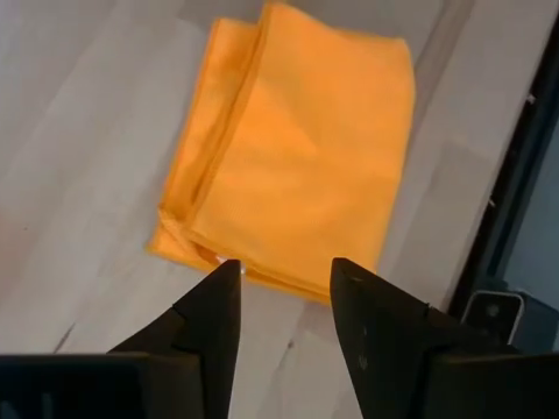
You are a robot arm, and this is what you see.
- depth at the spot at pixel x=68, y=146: 263mm
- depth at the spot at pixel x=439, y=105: 317mm
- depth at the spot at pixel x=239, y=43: 290mm
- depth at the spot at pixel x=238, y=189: 269mm
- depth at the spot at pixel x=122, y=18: 289mm
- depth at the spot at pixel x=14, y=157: 255mm
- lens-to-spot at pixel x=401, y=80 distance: 292mm
